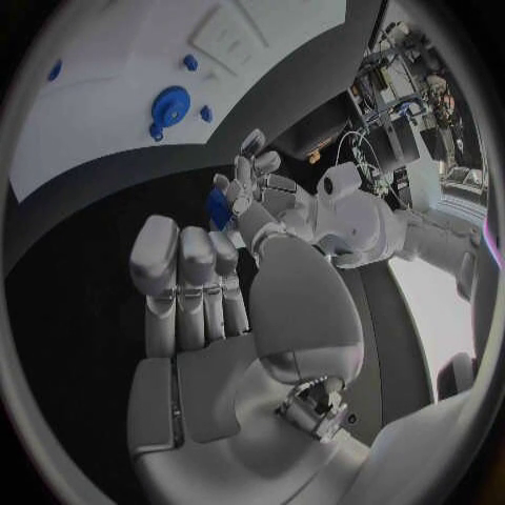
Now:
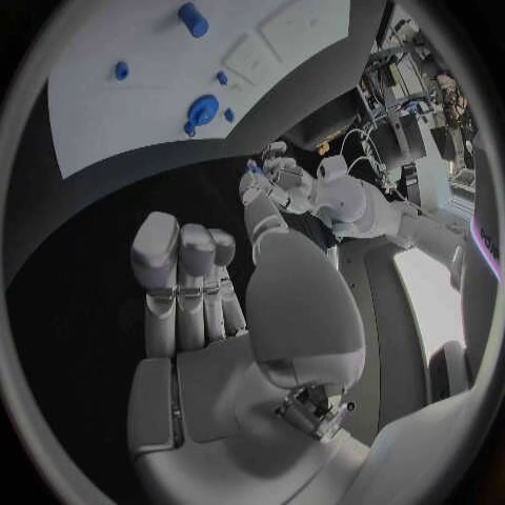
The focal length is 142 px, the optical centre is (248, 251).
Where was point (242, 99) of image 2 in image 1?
[221, 93]
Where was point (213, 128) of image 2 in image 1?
[186, 131]
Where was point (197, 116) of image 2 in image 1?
[162, 114]
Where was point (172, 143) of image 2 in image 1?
[135, 151]
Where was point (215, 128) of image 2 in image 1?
[189, 131]
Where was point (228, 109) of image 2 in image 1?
[205, 107]
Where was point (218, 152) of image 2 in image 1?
[199, 159]
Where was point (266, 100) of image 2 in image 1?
[252, 97]
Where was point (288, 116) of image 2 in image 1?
[278, 118]
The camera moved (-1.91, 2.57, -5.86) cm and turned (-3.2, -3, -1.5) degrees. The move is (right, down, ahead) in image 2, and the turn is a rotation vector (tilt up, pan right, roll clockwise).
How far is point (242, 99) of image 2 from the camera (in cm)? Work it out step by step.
In image 1: (221, 93)
Lens distortion: too large to triangulate
Estimated depth ~ 23.7 cm
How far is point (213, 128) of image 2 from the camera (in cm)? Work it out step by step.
In image 1: (186, 131)
Lens distortion: too large to triangulate
Estimated depth ~ 28.4 cm
